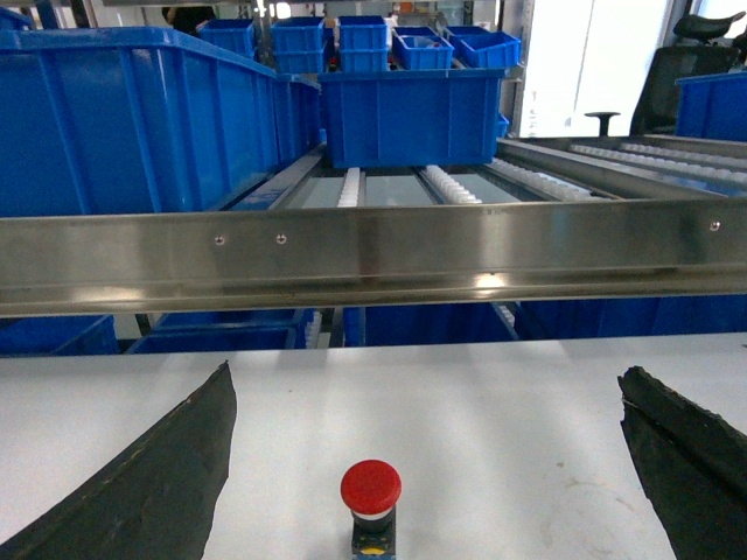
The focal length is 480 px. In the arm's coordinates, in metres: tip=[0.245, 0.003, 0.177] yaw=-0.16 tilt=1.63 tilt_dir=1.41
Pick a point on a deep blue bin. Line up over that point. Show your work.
Deep blue bin: pixel (125, 119)
Going straight down, the gripper lands: below the image
Error right in the image ≈ -0.228 m
Error up in the image ≈ 0.345 m
Image right, in the arm's axes = (cos(yaw), sin(yaw)) = (cos(-0.16), sin(-0.16)) = (0.987, -0.159)
Image up, in the arm's axes = (-sin(yaw), cos(yaw)) = (0.159, 0.987)
Move = error right × image right + error up × image up = -0.228 × (0.987, -0.159) + 0.345 × (0.159, 0.987) = (-0.170, 0.377) m
Goal = tip + move = (0.245, 0.003) + (-0.170, 0.377) = (0.075, 0.380) m
Length of the move = √((-0.170)² + 0.377²) = 0.414 m
Lined up before moving (within 0.02 m)? 0.414 ≥ 0.02, so no
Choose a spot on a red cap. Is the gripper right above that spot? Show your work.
Red cap: pixel (371, 484)
Going straight down, the gripper lands: below the image
Error right in the image ≈ -0.020 m
Error up in the image ≈ 0.128 m
Image right, in the arm's axes = (cos(yaw), sin(yaw)) = (cos(-0.16), sin(-0.16)) = (0.987, -0.159)
Image up, in the arm's axes = (-sin(yaw), cos(yaw)) = (0.159, 0.987)
Move = error right × image right + error up × image up = -0.020 × (0.987, -0.159) + 0.128 × (0.159, 0.987) = (0.001, 0.130) m
Goal = tip + move = (0.245, 0.003) + (0.001, 0.130) = (0.246, 0.133) m
Length of the move = √(0.001² + 0.130²) = 0.130 m
Lined up (within 0.02 m)? 0.130 ≥ 0.02, so no
